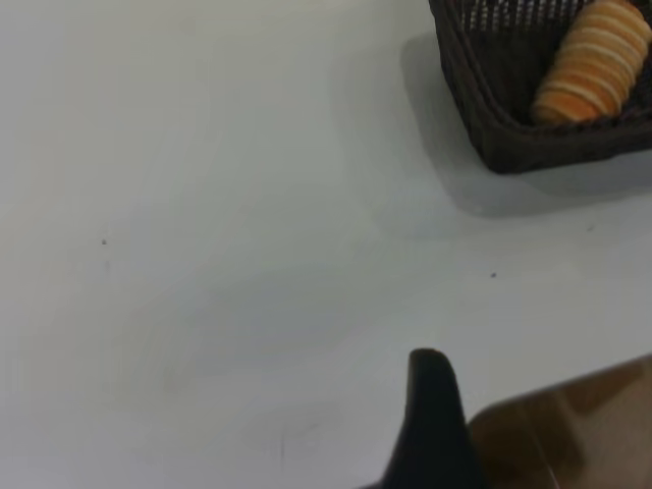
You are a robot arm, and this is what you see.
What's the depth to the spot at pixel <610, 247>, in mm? 474 millimeters.
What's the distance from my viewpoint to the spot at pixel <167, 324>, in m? 0.45 meters.
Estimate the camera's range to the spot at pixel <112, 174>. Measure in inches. 20 inches.
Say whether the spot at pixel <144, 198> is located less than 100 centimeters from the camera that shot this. Yes.
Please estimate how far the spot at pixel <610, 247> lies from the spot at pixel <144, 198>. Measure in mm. 363 millimeters.
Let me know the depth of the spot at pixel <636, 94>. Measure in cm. 52 centimeters.
